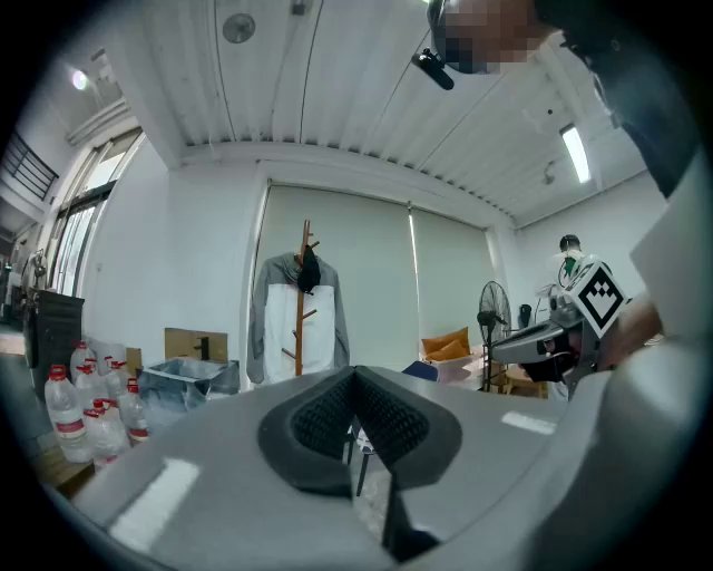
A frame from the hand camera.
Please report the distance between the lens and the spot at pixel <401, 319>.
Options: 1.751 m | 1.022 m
1.751 m
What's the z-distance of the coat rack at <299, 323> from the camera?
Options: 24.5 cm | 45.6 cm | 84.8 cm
84.8 cm
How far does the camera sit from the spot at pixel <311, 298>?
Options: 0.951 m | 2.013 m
0.951 m
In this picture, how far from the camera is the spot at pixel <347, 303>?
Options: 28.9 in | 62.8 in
62.8 in
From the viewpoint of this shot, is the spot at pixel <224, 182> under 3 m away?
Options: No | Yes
Yes
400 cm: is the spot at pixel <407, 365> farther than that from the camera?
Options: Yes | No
No
